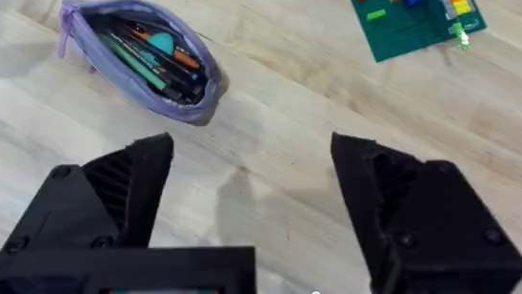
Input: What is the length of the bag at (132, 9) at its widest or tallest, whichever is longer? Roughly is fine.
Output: 8 inches
